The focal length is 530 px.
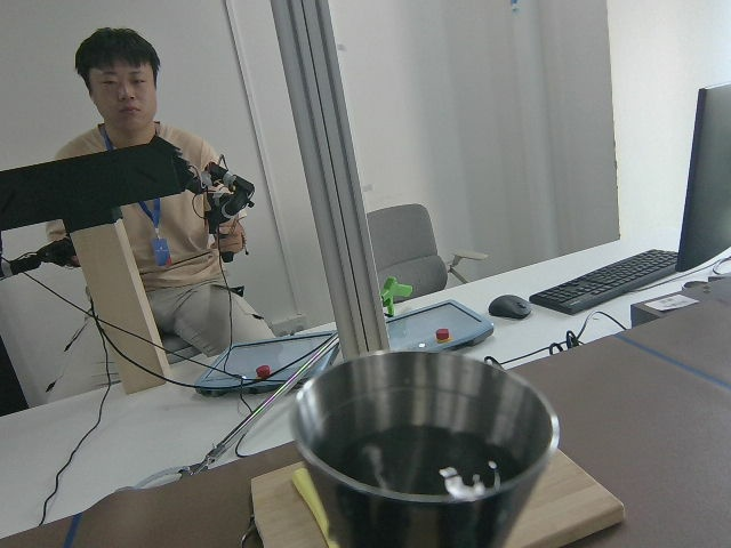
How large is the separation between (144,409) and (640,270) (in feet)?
4.010

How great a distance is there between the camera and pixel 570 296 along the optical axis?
4.142 feet

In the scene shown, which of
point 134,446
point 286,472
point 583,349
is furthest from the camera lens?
point 134,446

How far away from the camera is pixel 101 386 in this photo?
4.540ft

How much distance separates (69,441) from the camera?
108.1 cm

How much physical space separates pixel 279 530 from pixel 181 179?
0.873 m

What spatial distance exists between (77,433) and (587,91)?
2276mm

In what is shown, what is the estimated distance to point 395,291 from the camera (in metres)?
1.334

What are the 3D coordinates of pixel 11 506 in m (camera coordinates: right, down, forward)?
(-0.599, 0.388, 0.892)

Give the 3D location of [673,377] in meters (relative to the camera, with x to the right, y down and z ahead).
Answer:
(0.403, 0.132, 0.695)

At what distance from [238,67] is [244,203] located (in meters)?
1.399

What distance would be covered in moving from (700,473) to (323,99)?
22.05 inches

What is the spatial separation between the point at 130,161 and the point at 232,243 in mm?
374

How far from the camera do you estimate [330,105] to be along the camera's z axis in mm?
617

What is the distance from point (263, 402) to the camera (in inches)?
39.22

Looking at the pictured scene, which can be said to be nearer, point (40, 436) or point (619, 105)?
point (40, 436)

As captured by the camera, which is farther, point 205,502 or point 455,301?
point 455,301

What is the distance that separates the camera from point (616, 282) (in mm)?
1283

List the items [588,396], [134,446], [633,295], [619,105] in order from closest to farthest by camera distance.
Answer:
[588,396], [134,446], [633,295], [619,105]

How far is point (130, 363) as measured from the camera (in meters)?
1.227

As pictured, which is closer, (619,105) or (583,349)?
(583,349)

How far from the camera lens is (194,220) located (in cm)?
165.1

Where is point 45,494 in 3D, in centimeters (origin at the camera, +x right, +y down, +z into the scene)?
(-55.0, 37.4, 90.6)
